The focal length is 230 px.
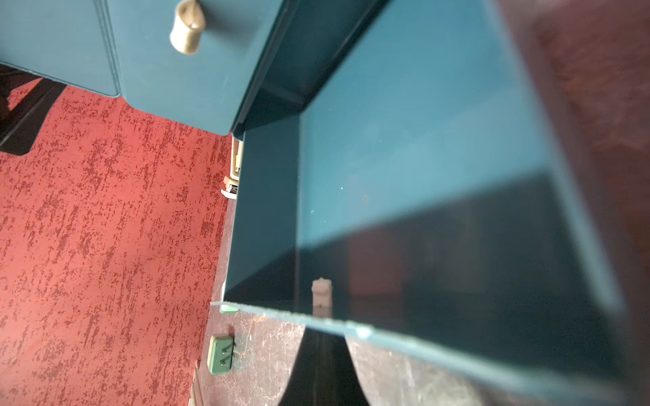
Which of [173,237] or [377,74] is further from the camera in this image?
[173,237]

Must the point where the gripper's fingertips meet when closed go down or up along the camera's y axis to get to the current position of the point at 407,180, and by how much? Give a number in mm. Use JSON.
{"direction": "up", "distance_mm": 58}

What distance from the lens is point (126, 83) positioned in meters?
0.147

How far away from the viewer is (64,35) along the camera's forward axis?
119 mm

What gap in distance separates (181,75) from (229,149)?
60.8 cm

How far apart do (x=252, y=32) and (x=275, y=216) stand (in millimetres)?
114

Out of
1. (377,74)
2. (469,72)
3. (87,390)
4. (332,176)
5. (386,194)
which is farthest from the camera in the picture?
(87,390)

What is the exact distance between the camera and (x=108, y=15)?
111 millimetres

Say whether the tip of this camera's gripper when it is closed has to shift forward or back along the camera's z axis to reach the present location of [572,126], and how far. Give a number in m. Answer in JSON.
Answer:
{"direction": "back", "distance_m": 0.028}

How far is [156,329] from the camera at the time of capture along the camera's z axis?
21.31 inches

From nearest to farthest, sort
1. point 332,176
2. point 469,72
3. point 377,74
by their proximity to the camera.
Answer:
point 469,72, point 377,74, point 332,176

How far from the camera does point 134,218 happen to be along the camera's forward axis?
0.556 meters

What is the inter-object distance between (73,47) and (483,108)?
204 mm

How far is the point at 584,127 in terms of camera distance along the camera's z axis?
0.215ft

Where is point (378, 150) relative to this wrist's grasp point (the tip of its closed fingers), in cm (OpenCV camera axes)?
(2.9, -7.4, 2.1)

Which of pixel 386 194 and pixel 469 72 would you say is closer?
pixel 469 72

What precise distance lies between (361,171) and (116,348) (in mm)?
681

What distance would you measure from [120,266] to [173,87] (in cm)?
56.6

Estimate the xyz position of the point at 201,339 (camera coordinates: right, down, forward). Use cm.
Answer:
(-30.8, 33.6, 58.6)

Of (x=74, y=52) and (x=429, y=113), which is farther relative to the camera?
(x=74, y=52)

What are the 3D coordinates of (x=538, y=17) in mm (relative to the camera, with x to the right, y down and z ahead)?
(76, -59, 79)

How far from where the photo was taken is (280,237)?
0.182m

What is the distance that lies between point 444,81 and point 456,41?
0.046 feet

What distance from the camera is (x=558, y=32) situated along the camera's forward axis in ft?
0.249

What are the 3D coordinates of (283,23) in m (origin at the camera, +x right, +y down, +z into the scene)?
(-0.019, -0.083, 0.115)

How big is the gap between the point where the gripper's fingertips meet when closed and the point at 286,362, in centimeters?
13.4

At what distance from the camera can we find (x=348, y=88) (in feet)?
0.504
